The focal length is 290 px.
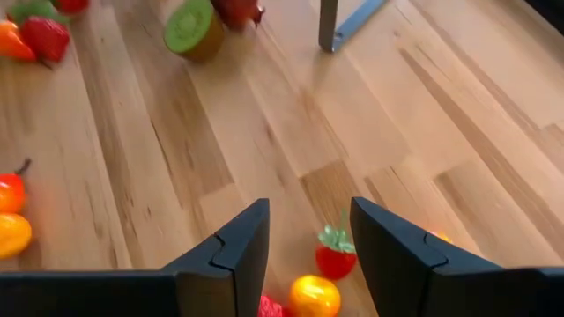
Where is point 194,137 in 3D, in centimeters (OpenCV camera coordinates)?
(-7.4, -1.6, 22.7)

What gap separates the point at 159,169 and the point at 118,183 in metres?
0.032

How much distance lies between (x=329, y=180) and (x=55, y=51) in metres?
0.266

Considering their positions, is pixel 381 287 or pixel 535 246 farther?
pixel 535 246

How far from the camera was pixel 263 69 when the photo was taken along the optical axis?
0.249 metres

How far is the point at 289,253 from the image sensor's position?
19.3 cm

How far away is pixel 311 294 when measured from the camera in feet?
0.529

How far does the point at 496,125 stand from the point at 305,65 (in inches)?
6.31

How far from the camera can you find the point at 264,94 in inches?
9.43

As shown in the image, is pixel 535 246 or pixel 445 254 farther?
pixel 535 246

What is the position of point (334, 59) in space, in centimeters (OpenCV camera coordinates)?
(4.1, -8.7, 25.0)

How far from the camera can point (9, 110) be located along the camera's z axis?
0.795ft

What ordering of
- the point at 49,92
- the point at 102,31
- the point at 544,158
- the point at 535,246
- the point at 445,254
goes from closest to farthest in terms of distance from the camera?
1. the point at 445,254
2. the point at 535,246
3. the point at 544,158
4. the point at 49,92
5. the point at 102,31

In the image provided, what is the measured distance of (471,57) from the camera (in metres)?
0.246

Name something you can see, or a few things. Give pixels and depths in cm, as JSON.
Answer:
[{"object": "bench", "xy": [493, 115], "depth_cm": 22.5}, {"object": "small strawberry", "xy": [335, 258], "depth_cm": 17.7}]

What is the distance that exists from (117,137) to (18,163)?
79 millimetres

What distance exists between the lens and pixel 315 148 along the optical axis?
22.0 cm

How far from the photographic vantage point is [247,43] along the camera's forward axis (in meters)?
0.260
